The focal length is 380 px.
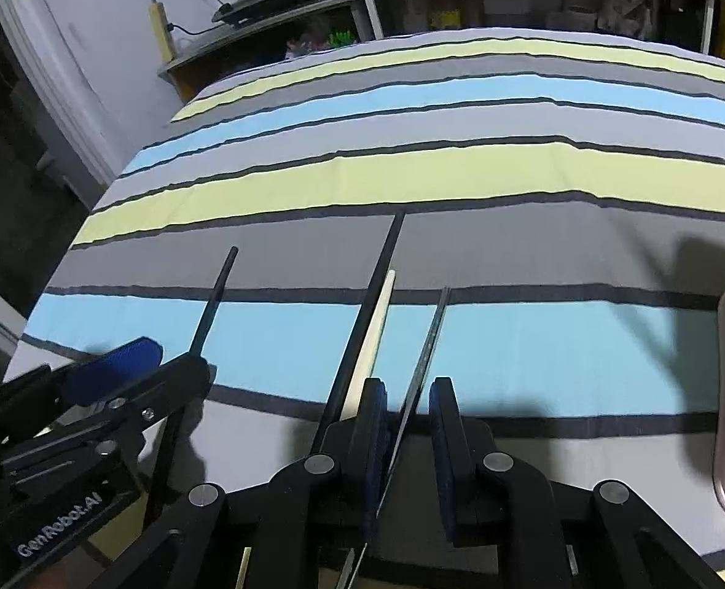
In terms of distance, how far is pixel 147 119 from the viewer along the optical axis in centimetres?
102.5

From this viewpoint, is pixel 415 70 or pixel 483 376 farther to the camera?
pixel 415 70

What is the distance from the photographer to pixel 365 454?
0.084 meters

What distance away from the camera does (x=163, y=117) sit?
1080 mm

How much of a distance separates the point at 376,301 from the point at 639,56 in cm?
35.0

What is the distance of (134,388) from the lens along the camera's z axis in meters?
0.122

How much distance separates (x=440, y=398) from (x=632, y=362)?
7.2 cm

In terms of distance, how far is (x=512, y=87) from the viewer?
0.748ft

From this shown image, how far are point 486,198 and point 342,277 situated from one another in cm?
7.7

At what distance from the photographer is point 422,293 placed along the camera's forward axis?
15.0cm

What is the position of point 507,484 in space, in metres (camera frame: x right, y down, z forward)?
(0.029, 0.040, 0.067)

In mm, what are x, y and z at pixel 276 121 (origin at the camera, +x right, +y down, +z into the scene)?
(-75, -146, 292)

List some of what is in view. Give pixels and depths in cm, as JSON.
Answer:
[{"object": "metal chopstick", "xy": [424, 349], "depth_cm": 13.6}, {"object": "cream chopstick", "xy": [373, 325], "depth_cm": 14.7}]

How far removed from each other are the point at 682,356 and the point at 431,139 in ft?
0.583

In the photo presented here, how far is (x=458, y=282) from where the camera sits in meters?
0.147

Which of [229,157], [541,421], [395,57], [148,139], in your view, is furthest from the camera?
[148,139]

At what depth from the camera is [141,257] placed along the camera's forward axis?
0.236 meters

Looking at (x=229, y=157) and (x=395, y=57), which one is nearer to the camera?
(x=229, y=157)
